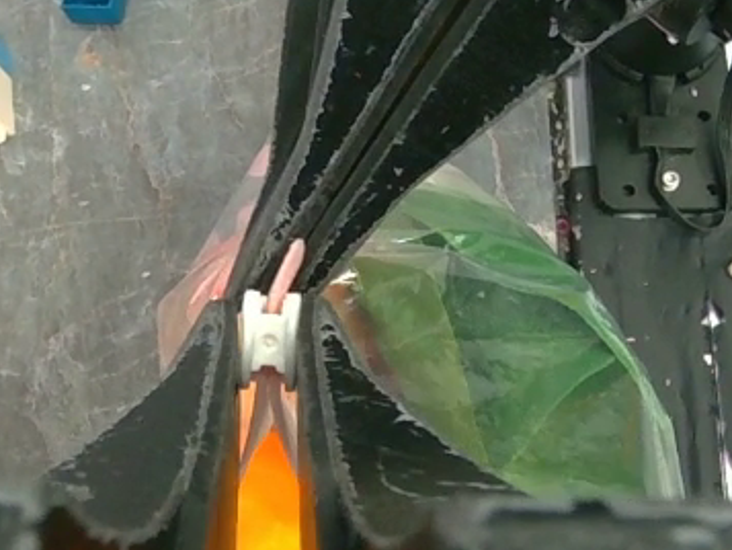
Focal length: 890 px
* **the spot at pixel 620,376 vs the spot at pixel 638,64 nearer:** spot at pixel 620,376
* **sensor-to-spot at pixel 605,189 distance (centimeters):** 46.0
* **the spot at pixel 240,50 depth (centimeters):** 50.4
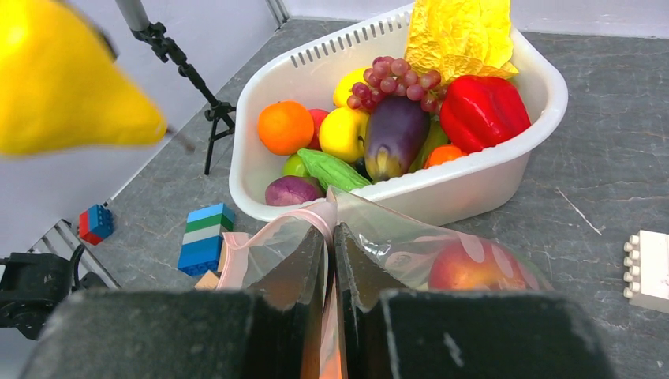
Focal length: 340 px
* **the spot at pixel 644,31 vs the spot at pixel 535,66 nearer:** spot at pixel 535,66
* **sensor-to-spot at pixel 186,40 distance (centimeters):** 78.1
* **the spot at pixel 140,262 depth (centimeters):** 55.7
